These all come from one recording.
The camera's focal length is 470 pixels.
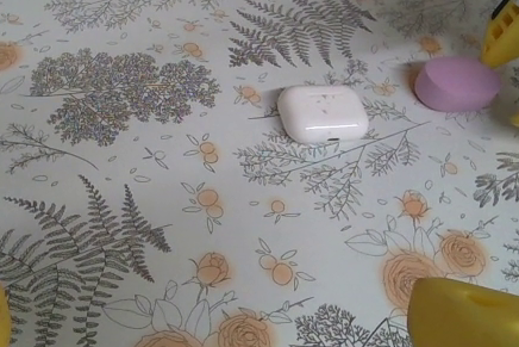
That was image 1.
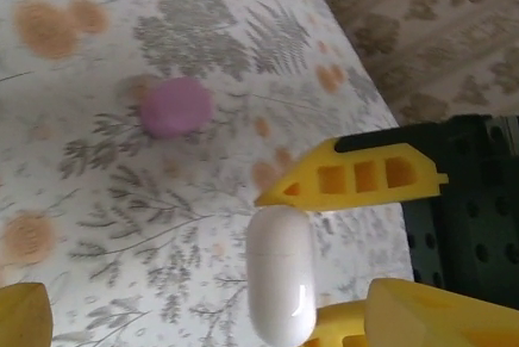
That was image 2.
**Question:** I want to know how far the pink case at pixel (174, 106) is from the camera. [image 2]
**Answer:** 13.1 inches

